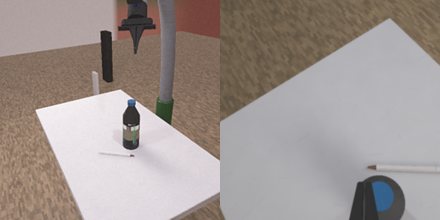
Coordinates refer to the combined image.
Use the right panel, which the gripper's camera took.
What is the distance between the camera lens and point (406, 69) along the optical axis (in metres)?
0.570

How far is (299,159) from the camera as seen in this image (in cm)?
52.9

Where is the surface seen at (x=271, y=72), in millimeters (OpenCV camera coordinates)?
(-299, -195, 1428)

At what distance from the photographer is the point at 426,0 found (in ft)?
4.810

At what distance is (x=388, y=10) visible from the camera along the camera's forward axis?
4.846 ft

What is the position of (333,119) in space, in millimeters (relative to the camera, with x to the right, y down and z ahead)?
(8, 18, 551)

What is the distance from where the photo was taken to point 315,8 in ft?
5.128

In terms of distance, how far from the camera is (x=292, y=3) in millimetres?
1604

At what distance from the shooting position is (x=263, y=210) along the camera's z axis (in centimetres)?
50.3

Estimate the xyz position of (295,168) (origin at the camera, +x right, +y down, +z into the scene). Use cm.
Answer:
(-6.3, 10.9, 52.3)

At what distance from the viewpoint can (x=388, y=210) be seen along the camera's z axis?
0.312 metres

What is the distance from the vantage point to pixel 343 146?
525mm
